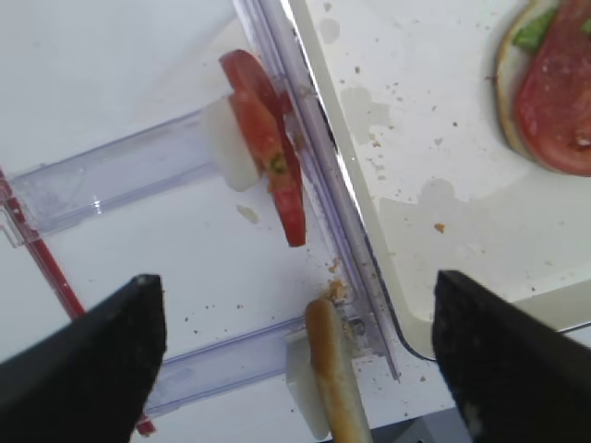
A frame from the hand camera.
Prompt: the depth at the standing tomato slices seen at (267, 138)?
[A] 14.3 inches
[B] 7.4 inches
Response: B

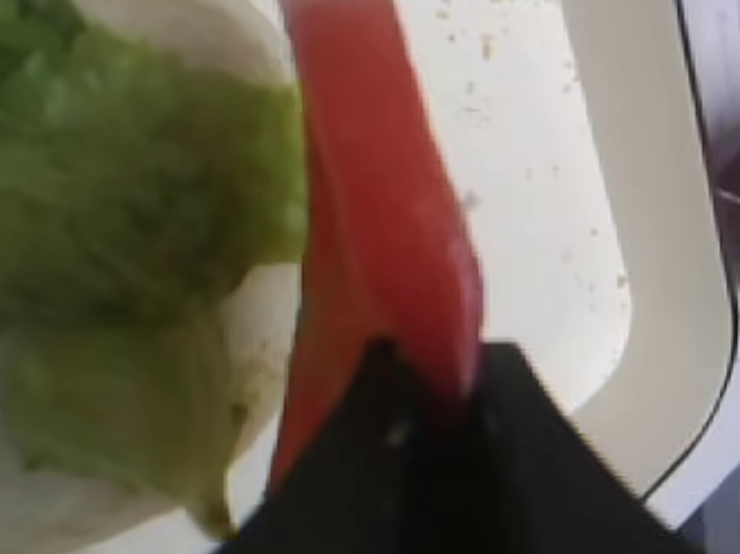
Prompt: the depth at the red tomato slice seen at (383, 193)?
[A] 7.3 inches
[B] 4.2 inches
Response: B

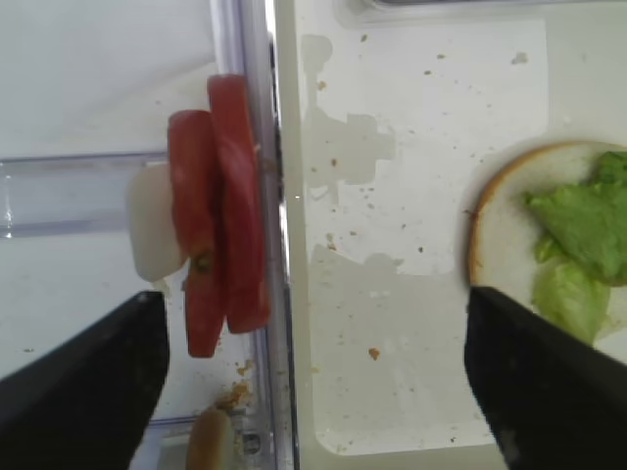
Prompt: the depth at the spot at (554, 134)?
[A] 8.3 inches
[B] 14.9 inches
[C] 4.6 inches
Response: A

